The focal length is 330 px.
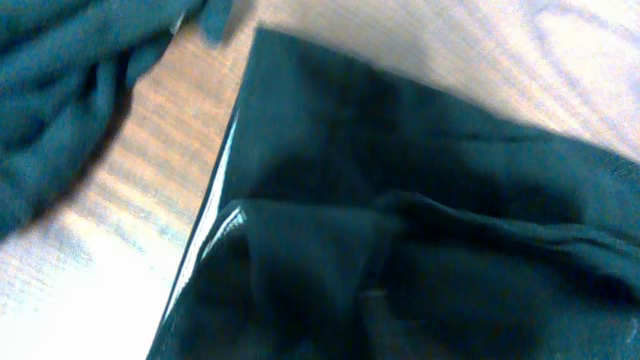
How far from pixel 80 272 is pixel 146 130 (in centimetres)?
6.5

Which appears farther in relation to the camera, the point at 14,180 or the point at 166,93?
the point at 166,93

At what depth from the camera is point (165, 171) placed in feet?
0.47

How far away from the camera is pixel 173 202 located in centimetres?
14.4

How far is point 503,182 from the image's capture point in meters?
0.18

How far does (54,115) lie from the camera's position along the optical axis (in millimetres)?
120

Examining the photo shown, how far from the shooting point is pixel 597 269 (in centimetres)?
18.6

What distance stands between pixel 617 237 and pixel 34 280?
11.81 inches

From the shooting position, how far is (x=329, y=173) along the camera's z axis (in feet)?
0.52

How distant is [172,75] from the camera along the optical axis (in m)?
0.15

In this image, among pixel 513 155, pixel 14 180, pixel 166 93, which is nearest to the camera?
pixel 14 180

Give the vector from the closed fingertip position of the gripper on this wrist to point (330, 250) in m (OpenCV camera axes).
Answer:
(0.005, -0.003, 0.049)

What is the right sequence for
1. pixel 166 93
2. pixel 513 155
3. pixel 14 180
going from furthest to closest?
pixel 513 155, pixel 166 93, pixel 14 180

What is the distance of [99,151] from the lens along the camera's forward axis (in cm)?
13.9

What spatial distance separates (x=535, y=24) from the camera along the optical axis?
20.7cm

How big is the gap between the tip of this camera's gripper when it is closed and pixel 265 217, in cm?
5.4

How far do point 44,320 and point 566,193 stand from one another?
0.871 ft

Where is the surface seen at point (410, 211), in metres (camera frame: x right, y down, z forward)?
(0.045, 0.016, 0.165)

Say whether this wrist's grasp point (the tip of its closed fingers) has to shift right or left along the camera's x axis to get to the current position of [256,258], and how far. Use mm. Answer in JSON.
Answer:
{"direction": "left", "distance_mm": 26}

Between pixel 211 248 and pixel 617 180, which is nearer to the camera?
pixel 211 248

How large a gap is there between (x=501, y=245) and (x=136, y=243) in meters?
0.18

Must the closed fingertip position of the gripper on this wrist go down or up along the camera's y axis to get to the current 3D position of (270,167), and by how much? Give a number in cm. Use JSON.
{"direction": "up", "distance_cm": 4.0}

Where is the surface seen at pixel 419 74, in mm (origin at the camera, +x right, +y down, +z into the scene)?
(54, -59, 181)

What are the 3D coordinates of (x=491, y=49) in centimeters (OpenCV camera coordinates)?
(10.3, -8.0, 19.6)

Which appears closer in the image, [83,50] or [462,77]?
[83,50]

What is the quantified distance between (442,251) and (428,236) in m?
0.01
